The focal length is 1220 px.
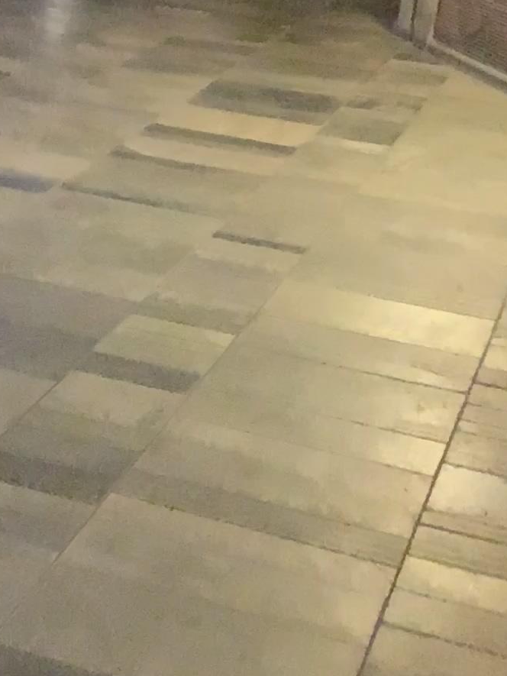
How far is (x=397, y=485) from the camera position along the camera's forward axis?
257cm

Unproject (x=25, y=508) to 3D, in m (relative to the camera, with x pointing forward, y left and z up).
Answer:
(2.37, 0.45, -0.34)

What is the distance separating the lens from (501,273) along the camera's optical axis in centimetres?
369

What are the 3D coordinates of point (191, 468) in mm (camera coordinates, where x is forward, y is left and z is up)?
(2547, 130, -273)

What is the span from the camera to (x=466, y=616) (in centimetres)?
219

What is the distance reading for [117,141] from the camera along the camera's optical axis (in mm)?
4527

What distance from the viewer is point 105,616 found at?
82.4 inches

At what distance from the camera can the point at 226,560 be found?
2271 mm

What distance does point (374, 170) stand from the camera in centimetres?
446

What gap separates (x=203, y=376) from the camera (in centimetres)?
293

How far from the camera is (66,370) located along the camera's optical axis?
114 inches

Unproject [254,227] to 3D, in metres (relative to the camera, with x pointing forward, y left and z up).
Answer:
(3.85, 0.00, 0.34)
